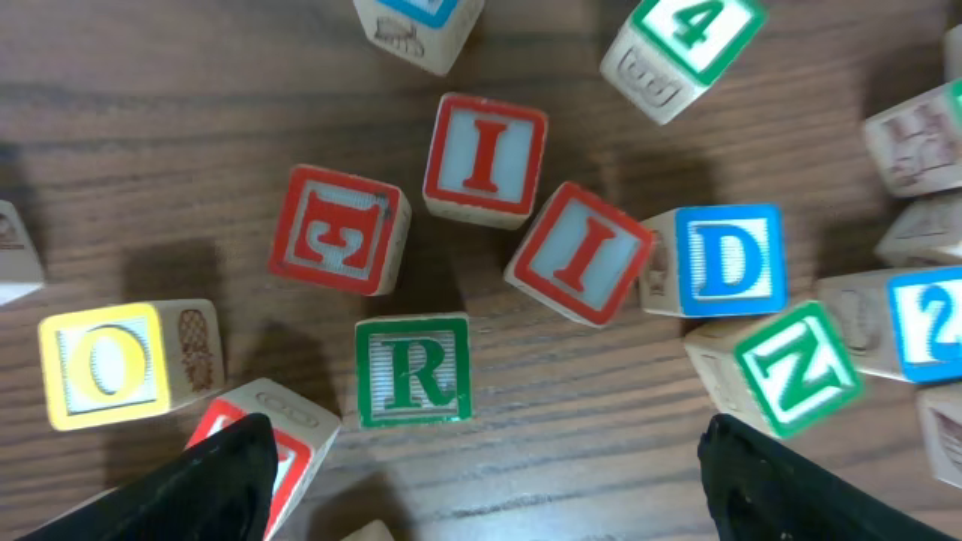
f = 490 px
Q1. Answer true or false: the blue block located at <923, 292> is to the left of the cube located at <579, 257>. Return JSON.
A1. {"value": "false"}

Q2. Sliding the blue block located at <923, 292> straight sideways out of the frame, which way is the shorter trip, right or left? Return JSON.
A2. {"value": "right"}

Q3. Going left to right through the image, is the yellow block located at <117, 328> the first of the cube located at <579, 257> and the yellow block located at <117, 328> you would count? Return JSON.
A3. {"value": "yes"}

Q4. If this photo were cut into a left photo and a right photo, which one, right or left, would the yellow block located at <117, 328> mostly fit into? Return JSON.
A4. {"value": "left"}

